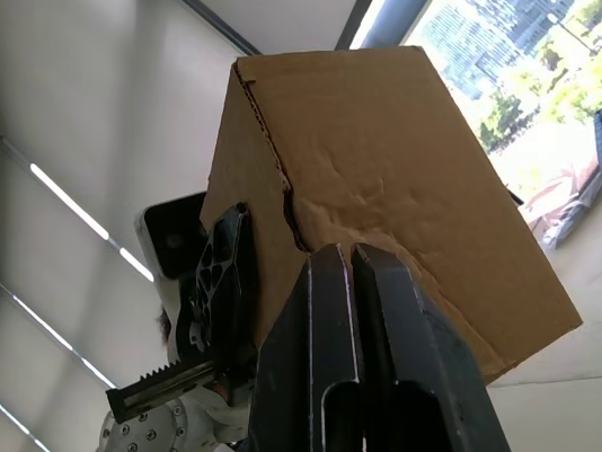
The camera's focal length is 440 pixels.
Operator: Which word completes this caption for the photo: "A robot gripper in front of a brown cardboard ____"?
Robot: Box
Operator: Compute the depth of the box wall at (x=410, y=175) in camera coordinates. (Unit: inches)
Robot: 5.1 inches
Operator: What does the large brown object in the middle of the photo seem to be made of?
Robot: Corrugated cardboard
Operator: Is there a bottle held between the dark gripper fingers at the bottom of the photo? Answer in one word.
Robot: No
